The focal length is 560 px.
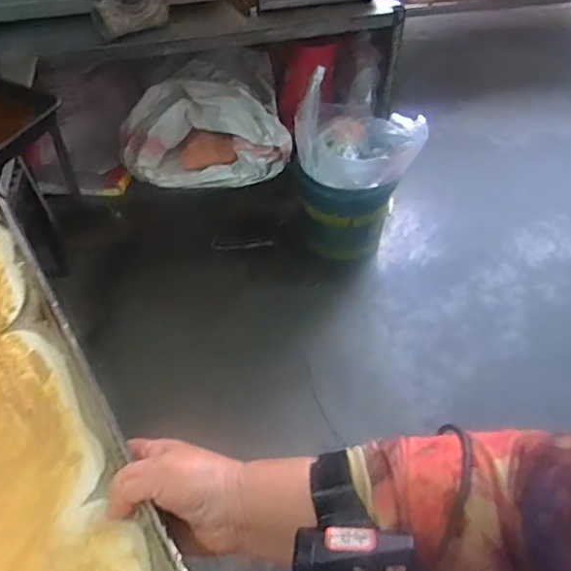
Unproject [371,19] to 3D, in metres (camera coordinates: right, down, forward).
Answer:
(0.241, -0.743, 1.526)

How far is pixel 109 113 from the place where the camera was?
192.4 cm

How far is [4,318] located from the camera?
0.528m

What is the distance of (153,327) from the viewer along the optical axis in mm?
1826

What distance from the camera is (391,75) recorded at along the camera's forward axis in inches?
64.13

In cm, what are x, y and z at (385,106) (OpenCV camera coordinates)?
(30.1, -54.3, 167.2)

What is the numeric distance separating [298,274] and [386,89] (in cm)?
62.8

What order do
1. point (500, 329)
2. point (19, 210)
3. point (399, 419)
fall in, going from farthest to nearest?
1. point (500, 329)
2. point (399, 419)
3. point (19, 210)

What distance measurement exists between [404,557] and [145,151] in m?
1.641

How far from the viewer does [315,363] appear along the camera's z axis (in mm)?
1647

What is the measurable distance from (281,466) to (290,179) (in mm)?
1453

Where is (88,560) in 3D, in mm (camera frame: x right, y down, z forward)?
(-130, 181, 381)

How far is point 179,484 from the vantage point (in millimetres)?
376

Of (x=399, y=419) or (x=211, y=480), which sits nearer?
(x=211, y=480)

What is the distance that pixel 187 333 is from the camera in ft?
5.810

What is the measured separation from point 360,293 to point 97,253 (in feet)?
2.852

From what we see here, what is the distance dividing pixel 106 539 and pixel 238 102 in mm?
1533

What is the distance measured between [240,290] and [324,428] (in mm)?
493

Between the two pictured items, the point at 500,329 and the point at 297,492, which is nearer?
the point at 297,492

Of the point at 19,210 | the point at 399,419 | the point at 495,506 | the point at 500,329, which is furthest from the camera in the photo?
the point at 500,329

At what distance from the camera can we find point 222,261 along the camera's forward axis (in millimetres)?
1791

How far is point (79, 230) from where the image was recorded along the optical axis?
1823 millimetres

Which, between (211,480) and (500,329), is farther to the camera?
(500,329)
